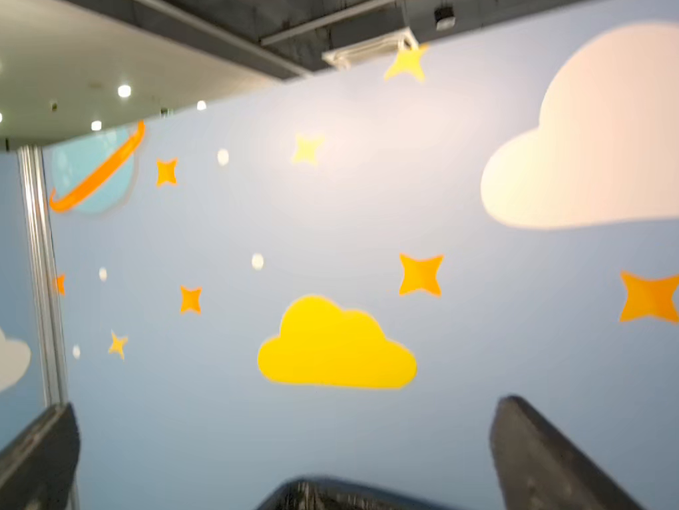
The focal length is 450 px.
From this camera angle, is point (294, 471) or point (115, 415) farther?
point (115, 415)

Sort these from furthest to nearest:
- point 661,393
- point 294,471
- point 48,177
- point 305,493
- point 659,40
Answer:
point 48,177, point 294,471, point 305,493, point 661,393, point 659,40

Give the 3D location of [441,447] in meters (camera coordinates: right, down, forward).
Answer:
(0.130, 0.236, 0.700)

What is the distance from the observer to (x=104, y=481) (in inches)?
35.43

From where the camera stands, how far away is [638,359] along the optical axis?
0.612 metres

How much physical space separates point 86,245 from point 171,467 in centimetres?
41.2

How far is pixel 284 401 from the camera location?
760mm

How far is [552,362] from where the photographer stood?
638mm

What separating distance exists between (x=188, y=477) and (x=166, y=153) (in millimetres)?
535

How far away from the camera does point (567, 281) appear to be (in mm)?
615

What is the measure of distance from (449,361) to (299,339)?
21.7 centimetres

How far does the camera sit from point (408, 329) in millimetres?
683

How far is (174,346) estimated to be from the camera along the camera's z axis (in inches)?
31.76

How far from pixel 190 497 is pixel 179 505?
29mm

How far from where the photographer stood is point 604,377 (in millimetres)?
626

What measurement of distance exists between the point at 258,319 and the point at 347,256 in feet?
0.603

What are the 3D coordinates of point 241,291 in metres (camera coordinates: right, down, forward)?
(-0.167, 0.051, 0.750)

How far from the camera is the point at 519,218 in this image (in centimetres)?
61.6

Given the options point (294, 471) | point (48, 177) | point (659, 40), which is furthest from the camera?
point (48, 177)

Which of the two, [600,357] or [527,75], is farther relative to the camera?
[600,357]

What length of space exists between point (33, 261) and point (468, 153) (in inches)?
32.86

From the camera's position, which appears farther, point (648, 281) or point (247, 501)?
point (247, 501)

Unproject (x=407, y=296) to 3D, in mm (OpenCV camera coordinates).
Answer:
(89, 47, 675)
